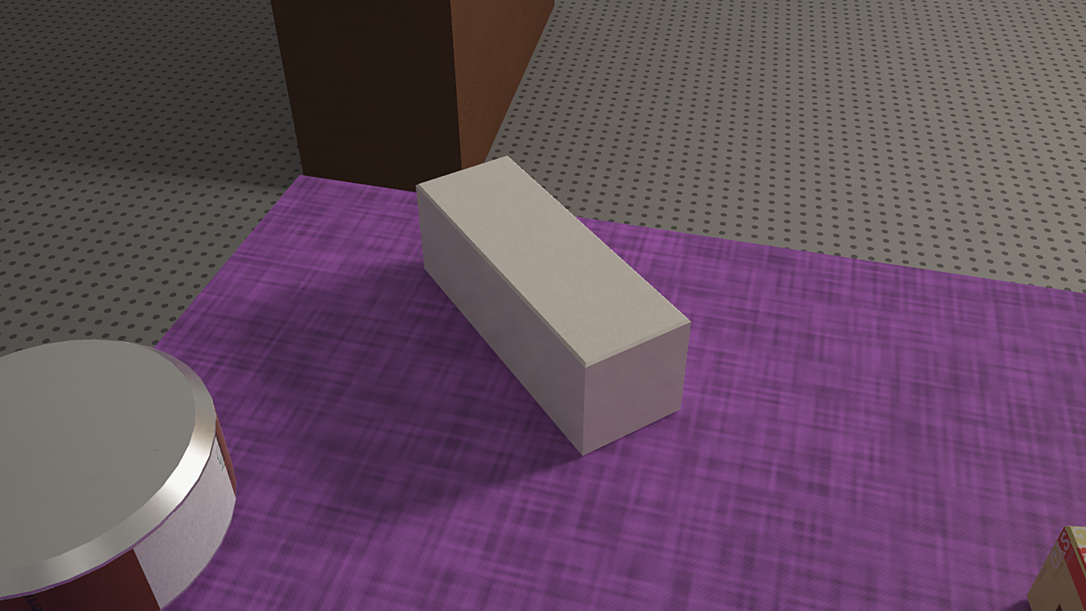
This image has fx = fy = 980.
the depth at the block at (554, 302)? (in mm) Leave out the unit.
284
the depth at pixel (233, 509)? (in mm) Leave out the unit.
268
How far is pixel (511, 259) from me, looking through this camera? (in mm) Leave out the unit.
299
How far into the scene is pixel (13, 328), counting from the camera? (in mm) Leave out the unit.
1337
What's the distance to pixel (1053, 127) from the camera position? (in mm) Leave out the unit.
1735
what depth is pixel (616, 374) at
(in mm) Leave out the unit.
273
camera to pixel (467, 598) distance pls
(in mm) Leave out the unit.
251
What's the range from the camera to pixel (457, 163)? (in mm) Leave out the unit.
1496
